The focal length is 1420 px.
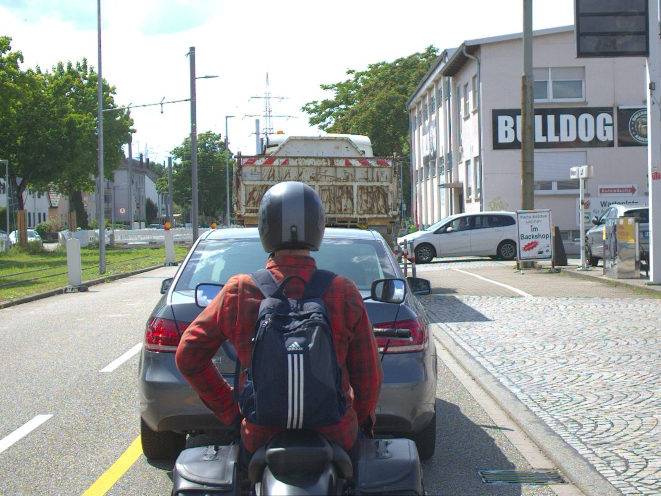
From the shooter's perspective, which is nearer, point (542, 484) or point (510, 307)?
point (542, 484)

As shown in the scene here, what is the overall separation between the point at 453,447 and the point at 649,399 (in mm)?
2516

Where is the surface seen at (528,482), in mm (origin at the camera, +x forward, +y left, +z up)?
(8492, -1186, -1396)

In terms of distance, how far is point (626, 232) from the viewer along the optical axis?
3434 centimetres

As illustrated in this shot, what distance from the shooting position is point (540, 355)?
49.9ft

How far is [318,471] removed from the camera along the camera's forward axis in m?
4.55

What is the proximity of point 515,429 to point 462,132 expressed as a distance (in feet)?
174

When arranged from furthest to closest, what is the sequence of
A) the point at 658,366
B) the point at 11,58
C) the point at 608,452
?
the point at 11,58 → the point at 658,366 → the point at 608,452

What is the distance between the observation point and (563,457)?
29.7ft

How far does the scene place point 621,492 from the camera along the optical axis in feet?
25.8

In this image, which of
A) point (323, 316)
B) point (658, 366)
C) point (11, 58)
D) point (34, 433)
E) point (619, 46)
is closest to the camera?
point (323, 316)

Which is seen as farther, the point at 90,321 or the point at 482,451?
the point at 90,321

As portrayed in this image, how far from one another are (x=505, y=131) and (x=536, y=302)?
26592mm

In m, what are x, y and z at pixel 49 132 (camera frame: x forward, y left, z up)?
(73.78, 14.62, 5.94)

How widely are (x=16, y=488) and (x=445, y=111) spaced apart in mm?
65097

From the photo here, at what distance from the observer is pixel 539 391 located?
40.1 ft

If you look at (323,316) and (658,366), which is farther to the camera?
(658,366)

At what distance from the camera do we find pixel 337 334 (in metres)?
4.84

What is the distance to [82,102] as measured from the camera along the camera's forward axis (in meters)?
76.3

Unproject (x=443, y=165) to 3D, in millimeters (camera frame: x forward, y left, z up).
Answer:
(72212, -5740, 4181)

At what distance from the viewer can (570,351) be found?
15.3 metres

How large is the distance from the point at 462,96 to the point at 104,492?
52339 mm

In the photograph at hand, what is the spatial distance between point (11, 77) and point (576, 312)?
133 feet
